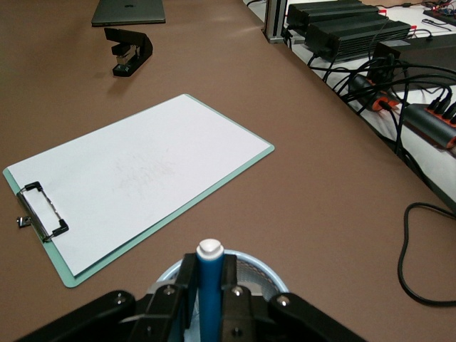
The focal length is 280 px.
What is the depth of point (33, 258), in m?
0.278
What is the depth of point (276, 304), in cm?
10.8
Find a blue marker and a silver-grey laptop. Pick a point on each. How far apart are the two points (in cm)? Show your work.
Blue marker: at (209, 251), depth ≈ 14.8 cm
Silver-grey laptop: at (111, 12), depth ≈ 85.7 cm
Gap in the image plane ≈ 65.3 cm
Depth gap = 85.7 - 14.8 = 70.9 cm
Distance = √(gap in the image plane² + depth gap²) = √(65.3² + 70.9²) = 96.4 cm
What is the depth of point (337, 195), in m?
0.349
